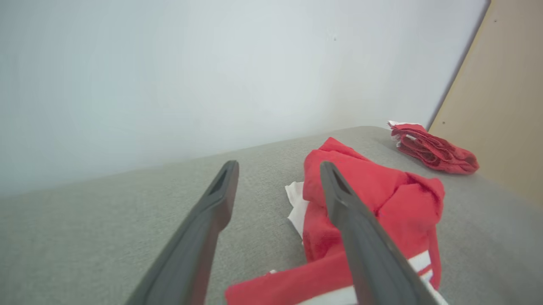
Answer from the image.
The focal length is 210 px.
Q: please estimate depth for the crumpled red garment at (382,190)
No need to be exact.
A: 16 centimeters
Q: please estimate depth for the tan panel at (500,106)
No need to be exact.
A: 85 centimeters
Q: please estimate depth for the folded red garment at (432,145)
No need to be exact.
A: 37 centimeters
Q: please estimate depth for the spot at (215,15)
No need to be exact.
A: 40 centimeters
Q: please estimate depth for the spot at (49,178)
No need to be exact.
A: 38 centimeters
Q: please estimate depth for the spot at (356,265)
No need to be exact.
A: 7 centimeters
